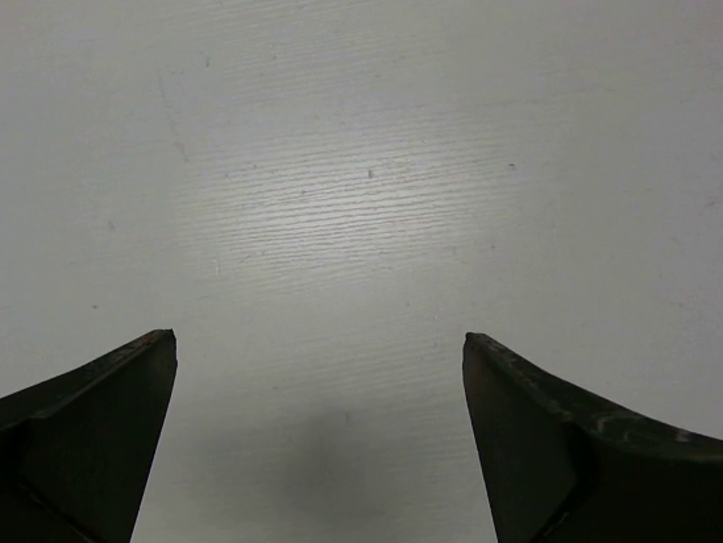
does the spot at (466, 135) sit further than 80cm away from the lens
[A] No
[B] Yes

A

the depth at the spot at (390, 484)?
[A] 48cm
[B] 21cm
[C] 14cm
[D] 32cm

D

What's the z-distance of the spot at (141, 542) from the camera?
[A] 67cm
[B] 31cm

B

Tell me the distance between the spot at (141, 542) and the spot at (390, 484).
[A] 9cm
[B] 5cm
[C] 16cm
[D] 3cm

C

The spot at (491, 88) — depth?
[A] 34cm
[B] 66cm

A

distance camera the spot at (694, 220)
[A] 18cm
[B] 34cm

B

